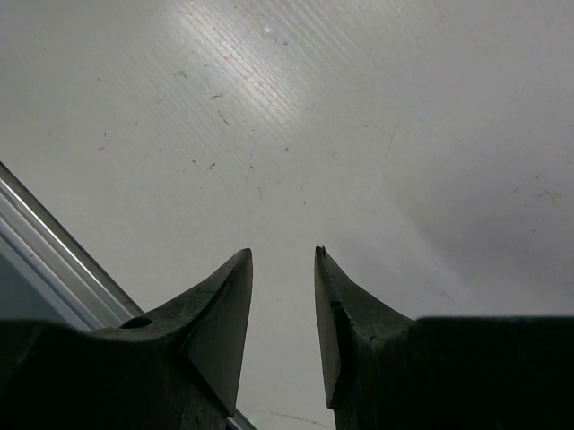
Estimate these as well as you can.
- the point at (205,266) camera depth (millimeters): 309
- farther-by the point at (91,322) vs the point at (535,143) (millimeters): 191
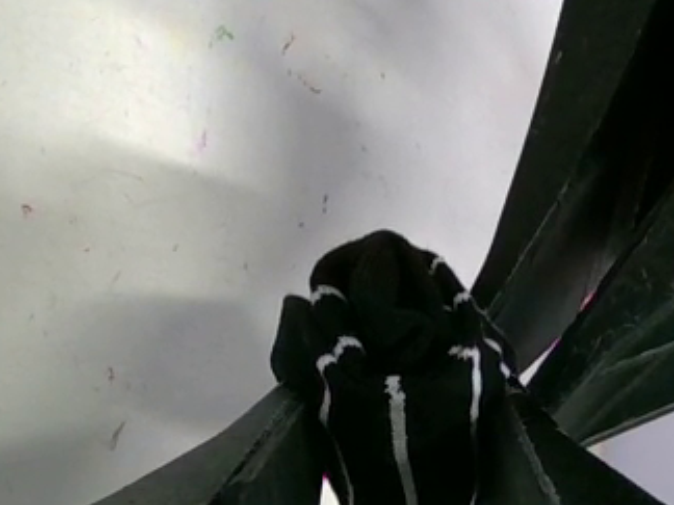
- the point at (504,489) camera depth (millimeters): 105
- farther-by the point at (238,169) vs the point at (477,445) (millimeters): 101
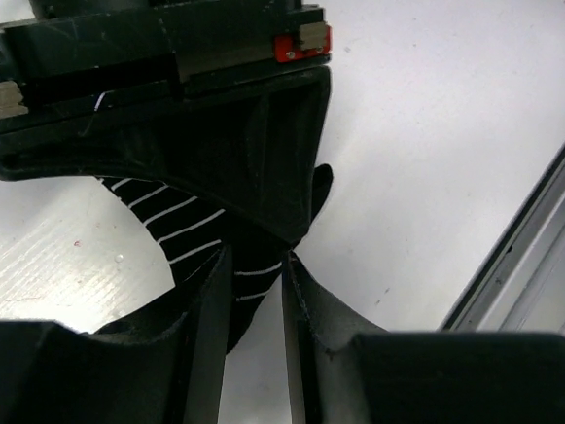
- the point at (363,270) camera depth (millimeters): 195
